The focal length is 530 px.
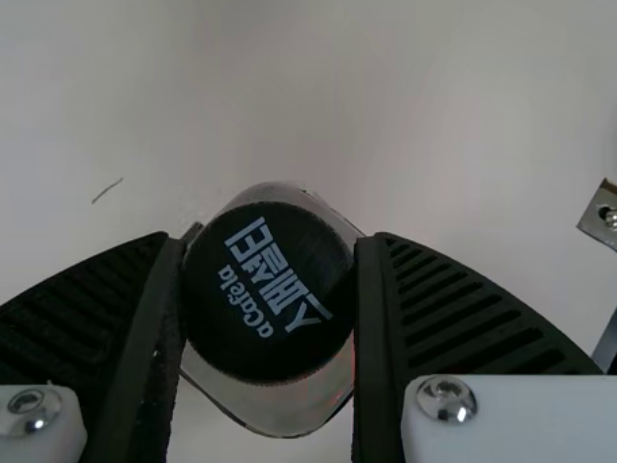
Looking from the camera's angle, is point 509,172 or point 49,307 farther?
point 509,172

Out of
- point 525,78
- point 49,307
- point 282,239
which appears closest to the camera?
point 49,307

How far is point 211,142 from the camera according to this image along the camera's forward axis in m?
0.325

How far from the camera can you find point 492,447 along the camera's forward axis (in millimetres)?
63

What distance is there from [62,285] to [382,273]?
0.064 metres

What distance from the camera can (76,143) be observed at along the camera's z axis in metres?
0.326

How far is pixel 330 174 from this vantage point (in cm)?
32.0

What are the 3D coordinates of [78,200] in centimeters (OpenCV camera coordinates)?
(-13.8, -1.9, 31.6)

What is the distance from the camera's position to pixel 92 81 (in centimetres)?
33.8

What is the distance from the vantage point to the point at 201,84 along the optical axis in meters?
0.337

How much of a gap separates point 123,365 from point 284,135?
256 mm

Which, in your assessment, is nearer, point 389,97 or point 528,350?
point 528,350

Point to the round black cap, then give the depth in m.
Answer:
(267,292), 0.116 m

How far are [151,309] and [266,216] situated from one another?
3.2cm

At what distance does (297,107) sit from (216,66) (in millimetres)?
62

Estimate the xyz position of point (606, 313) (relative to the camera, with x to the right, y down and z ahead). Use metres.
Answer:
(0.167, 0.046, 0.296)

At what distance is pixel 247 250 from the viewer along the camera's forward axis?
0.116 meters

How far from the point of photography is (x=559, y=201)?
0.315 metres
